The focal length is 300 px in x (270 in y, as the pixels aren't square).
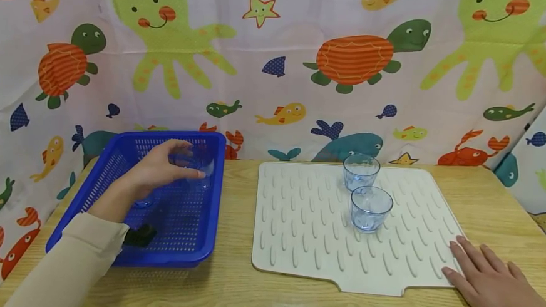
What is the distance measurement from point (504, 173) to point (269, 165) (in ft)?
1.72

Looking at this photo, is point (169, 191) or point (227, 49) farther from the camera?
point (169, 191)

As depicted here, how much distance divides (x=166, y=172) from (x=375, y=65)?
17.70 inches

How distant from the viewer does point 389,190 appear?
0.70 metres

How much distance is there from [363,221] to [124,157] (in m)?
0.55

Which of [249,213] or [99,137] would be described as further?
[99,137]

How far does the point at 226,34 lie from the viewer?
55.9 cm

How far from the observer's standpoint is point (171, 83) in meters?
0.63

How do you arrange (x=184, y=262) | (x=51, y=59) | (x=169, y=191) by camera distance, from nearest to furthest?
(x=184, y=262), (x=51, y=59), (x=169, y=191)

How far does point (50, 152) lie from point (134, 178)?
29.5 centimetres

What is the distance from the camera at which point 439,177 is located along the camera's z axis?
30.14 inches

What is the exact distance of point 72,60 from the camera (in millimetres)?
584

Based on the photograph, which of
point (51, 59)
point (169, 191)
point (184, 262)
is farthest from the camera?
point (169, 191)

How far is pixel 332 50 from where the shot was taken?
22.77 inches

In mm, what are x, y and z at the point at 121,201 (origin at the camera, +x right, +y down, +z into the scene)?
(-210, 75, 407)

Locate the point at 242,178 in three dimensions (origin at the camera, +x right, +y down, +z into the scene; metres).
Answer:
(-0.073, 0.067, 0.728)

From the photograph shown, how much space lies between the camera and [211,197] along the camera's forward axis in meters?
0.55

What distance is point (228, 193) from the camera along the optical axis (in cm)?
69.0

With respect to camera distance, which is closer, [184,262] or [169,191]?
[184,262]

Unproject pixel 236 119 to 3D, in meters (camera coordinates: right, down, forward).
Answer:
(-0.085, -0.088, 0.701)

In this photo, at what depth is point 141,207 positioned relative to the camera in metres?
0.64

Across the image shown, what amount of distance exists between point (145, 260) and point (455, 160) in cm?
72.1

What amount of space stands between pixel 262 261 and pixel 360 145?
0.38 m
